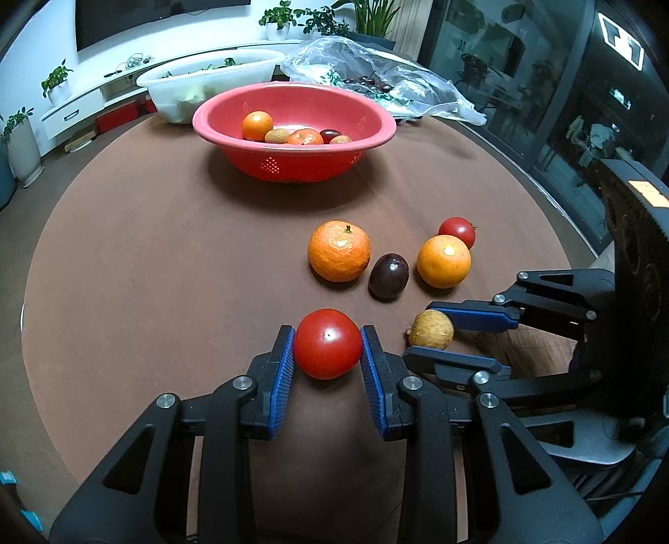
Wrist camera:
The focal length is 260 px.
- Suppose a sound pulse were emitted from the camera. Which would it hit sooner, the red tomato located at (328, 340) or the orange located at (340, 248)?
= the red tomato
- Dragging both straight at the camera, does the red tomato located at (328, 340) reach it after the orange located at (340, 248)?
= no
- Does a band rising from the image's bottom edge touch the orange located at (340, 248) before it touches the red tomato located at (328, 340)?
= no
